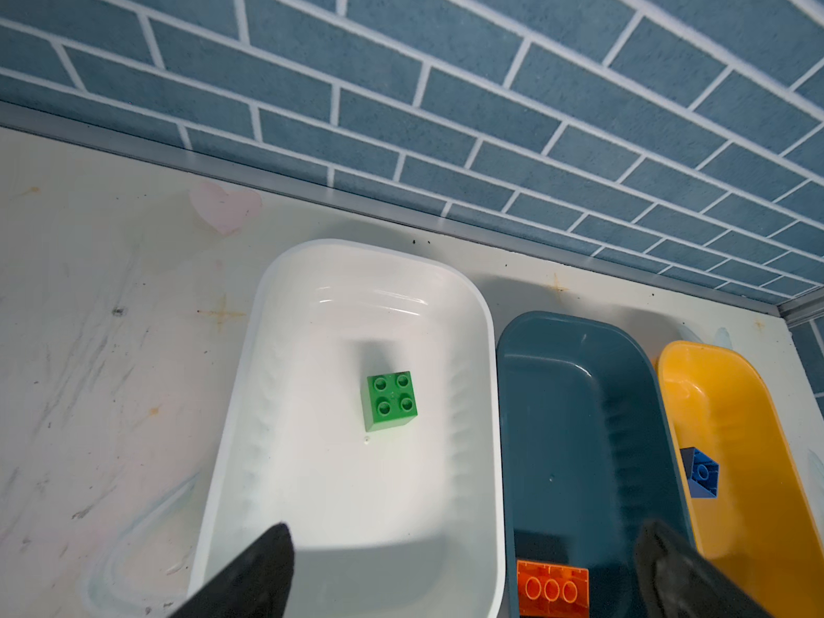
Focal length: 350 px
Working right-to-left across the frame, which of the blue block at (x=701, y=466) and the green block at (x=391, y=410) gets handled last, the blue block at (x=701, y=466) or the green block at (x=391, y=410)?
the green block
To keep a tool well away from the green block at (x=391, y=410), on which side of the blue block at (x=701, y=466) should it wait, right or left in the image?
right
